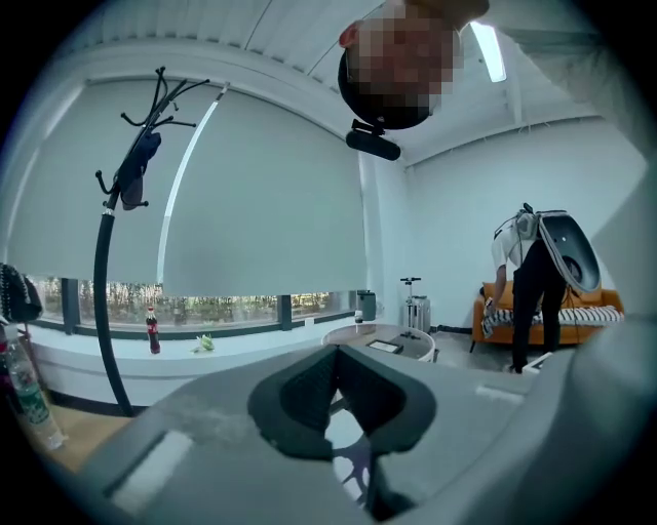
Input: Quick one: depth of the spot at pixel (341, 251)? Tell me briefly.
Output: Around 1416 mm.
Input: For this image, determine the depth of the spot at pixel (283, 215). Answer in a sentence.
Output: The spot at pixel (283, 215) sits about 1097 mm away.
Input: Depth of the spot at pixel (322, 223) minus depth of the spot at pixel (279, 301)? Answer in a sentence.
Output: The gap is 225 mm.
Input: Is the spot at pixel (303, 274) more distant from the camera than 800 mm?
Output: yes
Input: Say how far the spot at pixel (301, 322) is from the spot at pixel (290, 136). Tell me briefly.
Output: Somewhere around 1660 mm.
Input: I want to know how far the spot at pixel (301, 322) is from the camera. Tell me briefly.
Output: Somewhere near 1183 mm.
Input: What distance separates the spot at pixel (290, 136) from the camera? Answer in a sentence.
Output: It's 1159 mm away.
